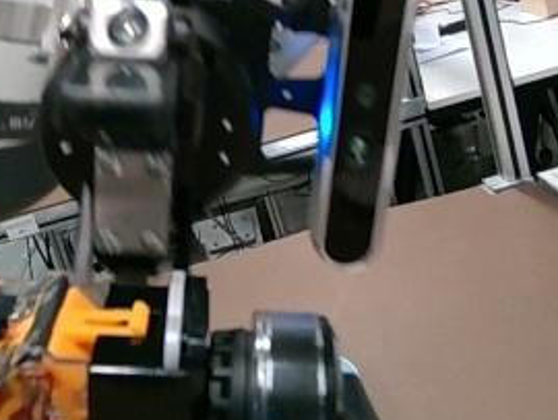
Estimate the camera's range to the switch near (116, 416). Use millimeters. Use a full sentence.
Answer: From the viewpoint of this photo, the switch near (116, 416) is 133 millimeters away.
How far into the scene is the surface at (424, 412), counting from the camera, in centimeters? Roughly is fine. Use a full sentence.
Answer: The camera is separated from the surface at (424, 412) by 85 centimeters.
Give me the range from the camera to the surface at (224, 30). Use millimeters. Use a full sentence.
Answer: Measured from the camera, the surface at (224, 30) is 256 millimeters away.
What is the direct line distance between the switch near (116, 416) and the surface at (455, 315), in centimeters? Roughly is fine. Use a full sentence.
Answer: The segment joining the switch near (116, 416) and the surface at (455, 315) has a length of 92 centimeters.
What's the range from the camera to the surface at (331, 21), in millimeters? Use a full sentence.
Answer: The distance from the camera to the surface at (331, 21) is 243 millimeters.
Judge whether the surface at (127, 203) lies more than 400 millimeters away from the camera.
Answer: No.
